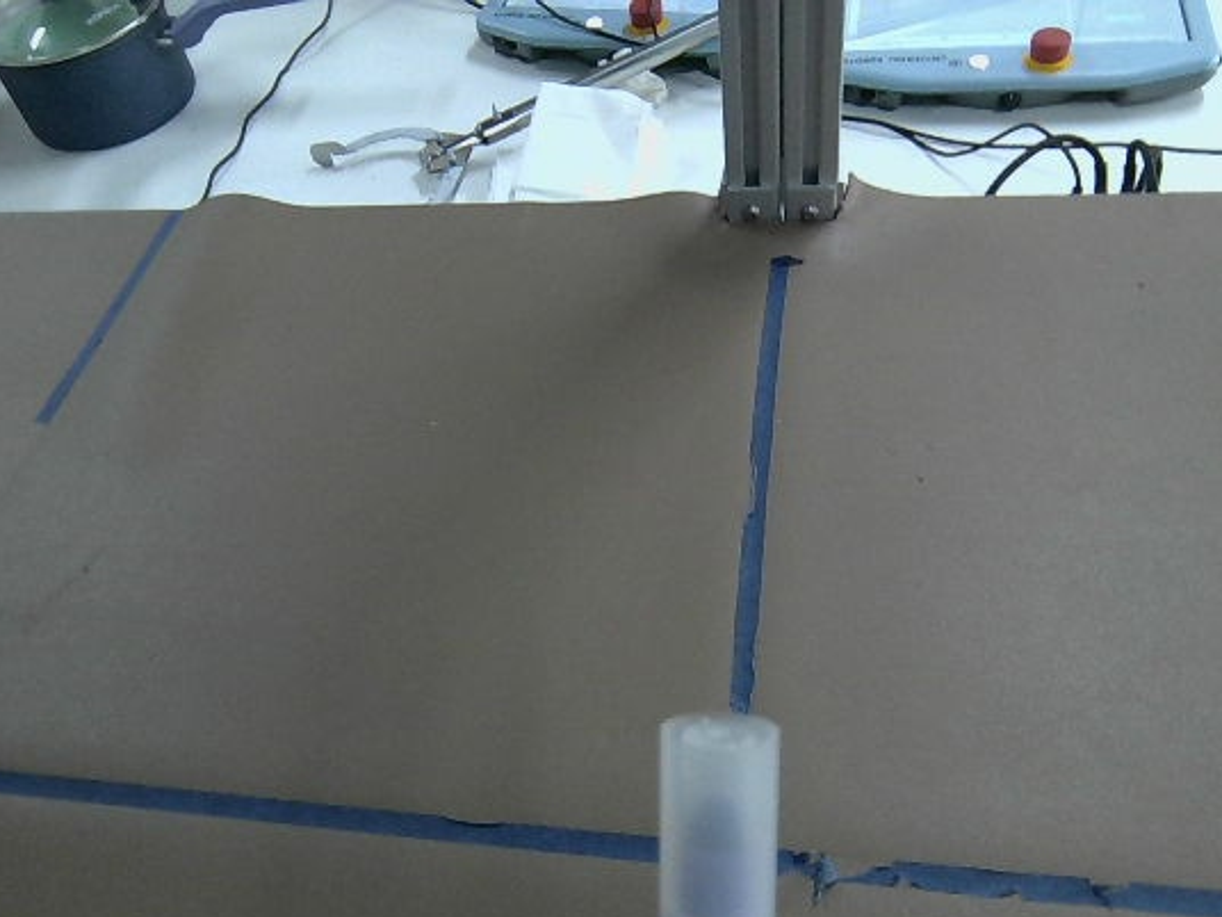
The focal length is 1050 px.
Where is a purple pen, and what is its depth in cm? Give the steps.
Location: (719, 758)
Opposite edges: (659, 903), (773, 905)
Size in the image = sqrt((773 - 659)^2 + (905 - 903)^2) = 114 px
Physical size ≈ 1.5 cm
Distance = focal length * physical size / size in the image = 1050 * 1.5 / 114 = 13.8 cm
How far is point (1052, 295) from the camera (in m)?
0.546
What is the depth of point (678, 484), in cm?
50.0
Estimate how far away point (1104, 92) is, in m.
0.797
